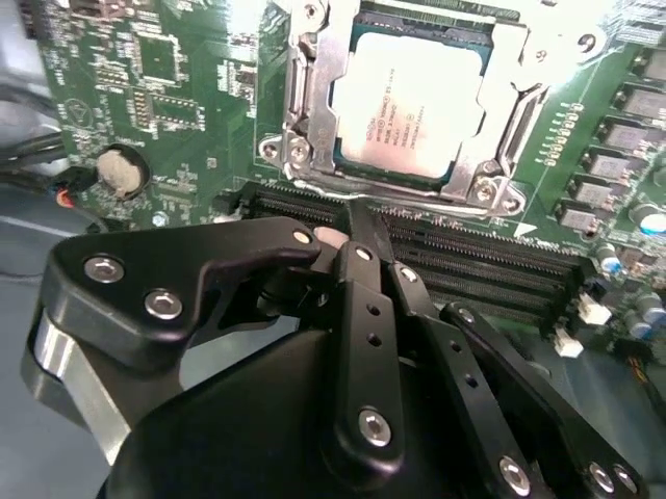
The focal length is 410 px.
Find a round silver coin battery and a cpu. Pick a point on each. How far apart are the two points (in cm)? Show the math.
Round silver coin battery: at (120, 169), depth ≈ 17.7 cm
Cpu: at (411, 104), depth ≈ 13.4 cm
Gap in the image plane ≈ 11.8 cm
Depth gap = 17.7 − 13.4 = 4.3 cm
Straight-line distance = √(gap in the image plane² + depth gap²) = √(11.8² + 4.3²) = 12.6 cm
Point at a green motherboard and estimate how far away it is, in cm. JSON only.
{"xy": [178, 94], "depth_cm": 15.8}
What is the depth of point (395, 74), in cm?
13.0
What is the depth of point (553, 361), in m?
0.181
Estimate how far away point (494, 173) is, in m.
0.145
